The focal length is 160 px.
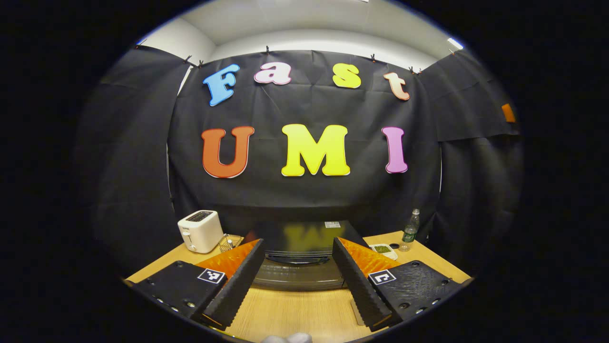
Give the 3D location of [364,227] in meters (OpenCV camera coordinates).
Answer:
(0.351, 0.339, 0.762)

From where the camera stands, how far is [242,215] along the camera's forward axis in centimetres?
71.7

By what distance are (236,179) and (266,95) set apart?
55.3 cm

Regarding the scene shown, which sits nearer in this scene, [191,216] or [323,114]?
[191,216]

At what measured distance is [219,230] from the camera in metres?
0.608

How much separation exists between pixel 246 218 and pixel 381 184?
748 mm

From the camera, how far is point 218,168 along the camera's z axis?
2.331 feet

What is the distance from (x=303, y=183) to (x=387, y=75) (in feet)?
3.224

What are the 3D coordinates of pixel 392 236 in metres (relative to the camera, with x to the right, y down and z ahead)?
(0.462, 0.360, 0.625)

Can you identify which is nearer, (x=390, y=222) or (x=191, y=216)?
(x=191, y=216)

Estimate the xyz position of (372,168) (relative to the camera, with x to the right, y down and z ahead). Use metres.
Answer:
(0.367, -0.037, 0.737)

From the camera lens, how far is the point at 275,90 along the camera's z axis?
731 mm

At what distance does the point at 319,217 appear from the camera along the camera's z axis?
73.3 centimetres

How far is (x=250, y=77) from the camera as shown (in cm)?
71.9

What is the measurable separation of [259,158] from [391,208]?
2.632 ft

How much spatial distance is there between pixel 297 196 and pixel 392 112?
790 mm

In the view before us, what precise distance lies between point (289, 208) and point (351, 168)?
0.385 metres

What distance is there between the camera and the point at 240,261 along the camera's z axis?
0.299 ft

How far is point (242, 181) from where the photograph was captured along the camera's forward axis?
714 mm

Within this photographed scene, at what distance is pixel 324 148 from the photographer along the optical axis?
0.740 metres

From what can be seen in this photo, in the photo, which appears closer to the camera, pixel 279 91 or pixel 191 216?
pixel 191 216
